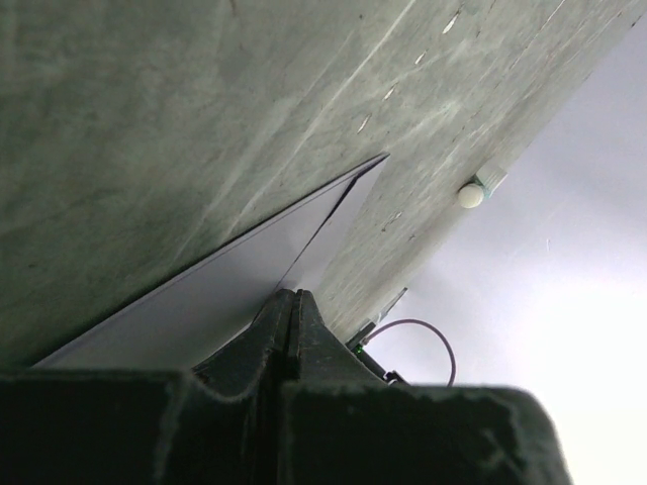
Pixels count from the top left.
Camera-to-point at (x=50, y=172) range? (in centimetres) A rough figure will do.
4 centimetres
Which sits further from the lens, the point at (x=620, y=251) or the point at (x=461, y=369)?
The point at (x=461, y=369)
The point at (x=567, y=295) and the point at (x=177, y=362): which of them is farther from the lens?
The point at (x=567, y=295)
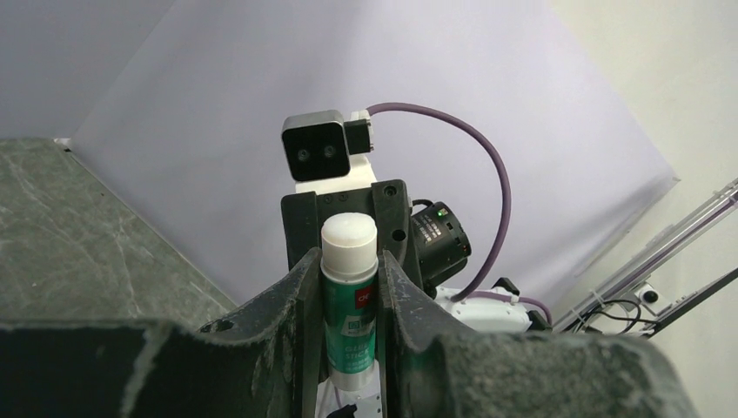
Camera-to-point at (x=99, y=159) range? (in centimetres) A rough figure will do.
80 centimetres
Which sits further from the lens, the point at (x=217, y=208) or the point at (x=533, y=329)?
The point at (x=217, y=208)
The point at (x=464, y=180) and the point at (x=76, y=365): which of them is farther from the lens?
The point at (x=464, y=180)
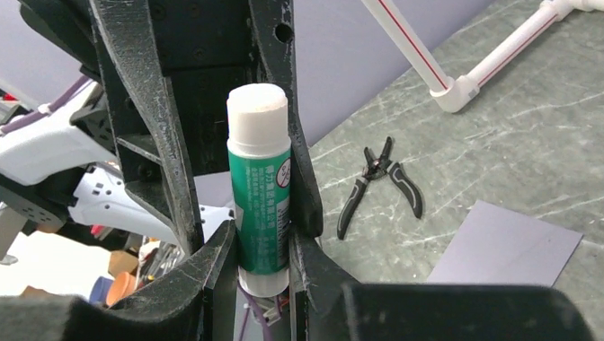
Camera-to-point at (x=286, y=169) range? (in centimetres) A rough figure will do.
12 centimetres
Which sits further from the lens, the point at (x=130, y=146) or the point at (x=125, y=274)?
The point at (x=125, y=274)
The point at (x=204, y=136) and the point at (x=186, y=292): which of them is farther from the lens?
The point at (x=204, y=136)
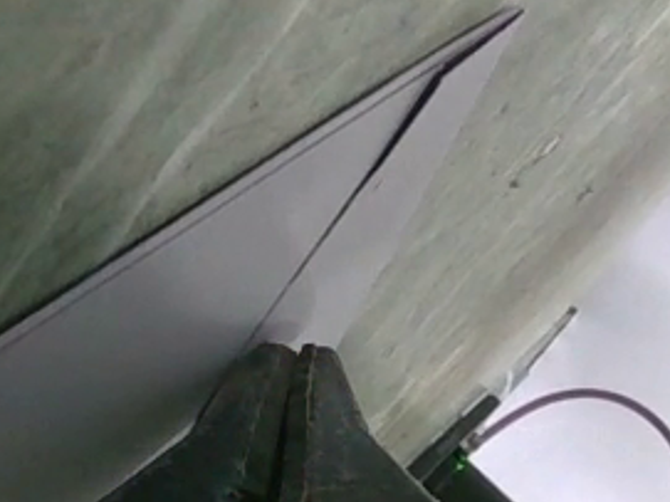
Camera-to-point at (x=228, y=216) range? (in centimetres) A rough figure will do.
10 centimetres
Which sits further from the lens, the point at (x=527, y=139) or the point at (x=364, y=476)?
The point at (x=527, y=139)
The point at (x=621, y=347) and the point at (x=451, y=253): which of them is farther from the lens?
The point at (x=621, y=347)
